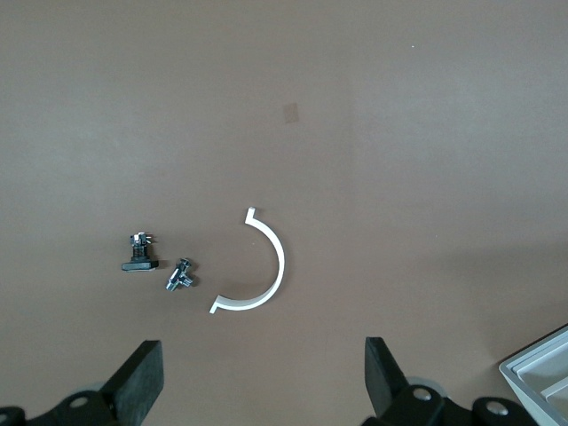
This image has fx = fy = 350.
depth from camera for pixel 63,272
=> 61.0 centimetres
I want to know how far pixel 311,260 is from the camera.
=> 58.7 centimetres
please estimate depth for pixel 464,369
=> 60.2 centimetres
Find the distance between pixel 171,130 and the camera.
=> 56.7 centimetres
